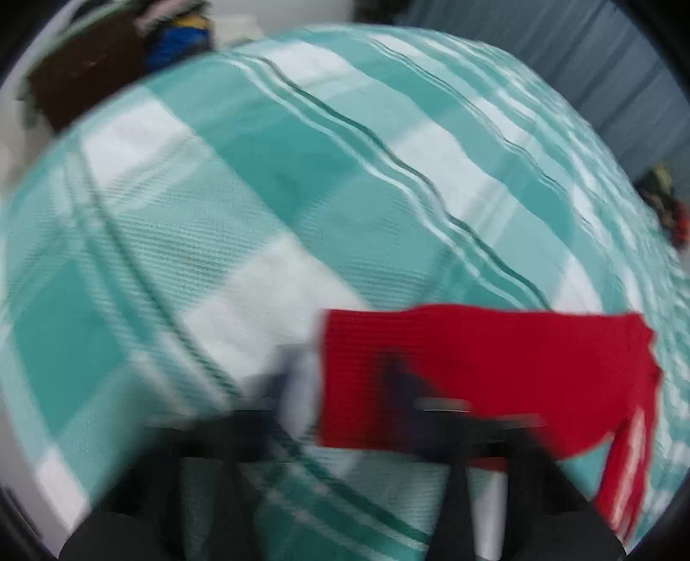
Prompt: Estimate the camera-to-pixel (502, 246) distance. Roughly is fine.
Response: 156 millimeters

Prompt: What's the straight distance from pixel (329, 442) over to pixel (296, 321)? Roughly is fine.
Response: 50 millimeters

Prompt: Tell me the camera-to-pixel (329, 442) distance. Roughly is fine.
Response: 87 millimeters

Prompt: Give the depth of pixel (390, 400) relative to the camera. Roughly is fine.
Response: 93 millimeters

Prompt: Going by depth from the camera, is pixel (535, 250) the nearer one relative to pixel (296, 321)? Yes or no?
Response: no

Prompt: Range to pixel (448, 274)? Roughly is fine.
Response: 136 millimeters

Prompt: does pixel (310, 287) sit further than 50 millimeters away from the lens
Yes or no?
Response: yes

